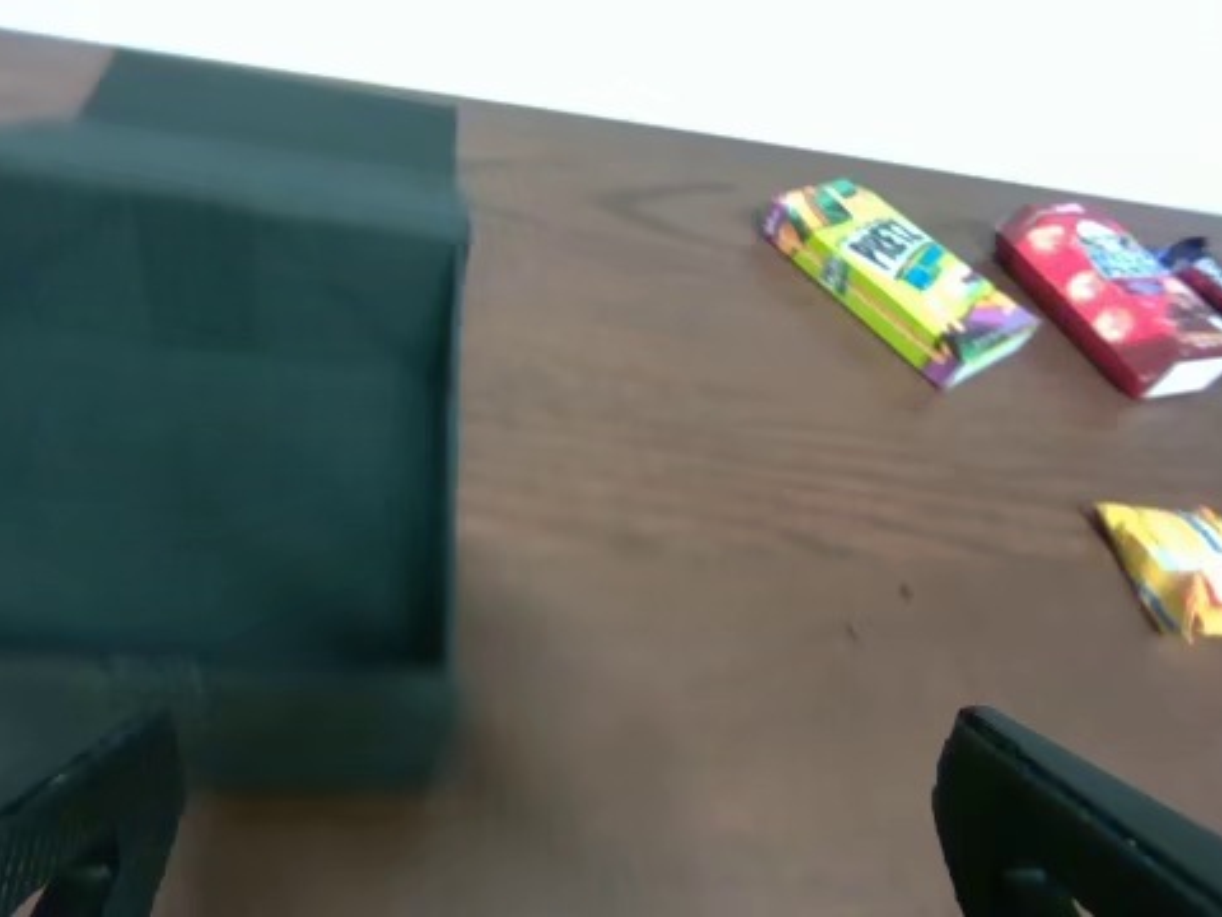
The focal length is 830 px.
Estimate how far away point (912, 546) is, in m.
0.371
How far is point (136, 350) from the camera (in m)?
0.340
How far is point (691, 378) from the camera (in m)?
0.409
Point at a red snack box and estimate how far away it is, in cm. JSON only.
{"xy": [1149, 332], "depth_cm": 46.9}
